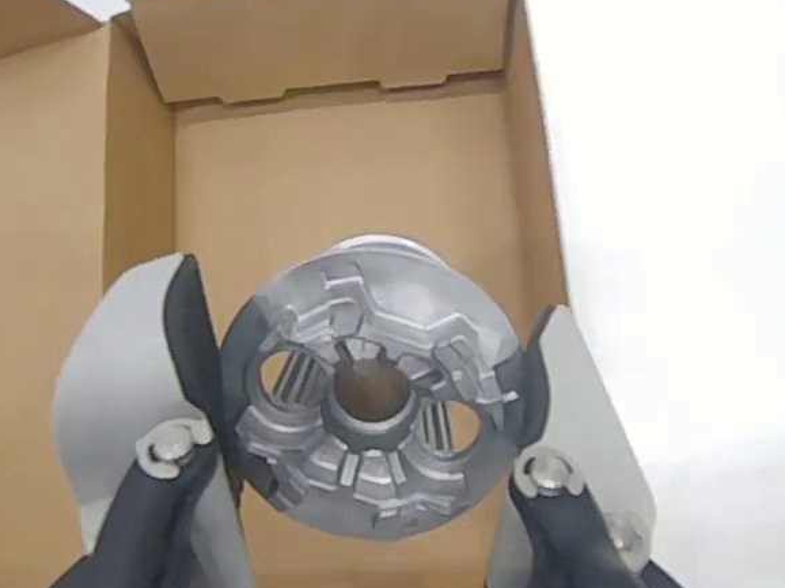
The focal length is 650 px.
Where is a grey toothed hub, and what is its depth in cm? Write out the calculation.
Position in the image: (370, 371)
Edges: (242, 462), (509, 321)
Size in pixels = √((509 - 242)² + (462 - 321)²) = 302 px
Physical size ≈ 5.5 cm
Distance from the camera = focal length · physical size / size in pixels = 650 · 5.5 / 302 = 11.8 cm
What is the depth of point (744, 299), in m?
0.342
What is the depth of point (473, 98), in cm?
37.5
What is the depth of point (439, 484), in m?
0.122
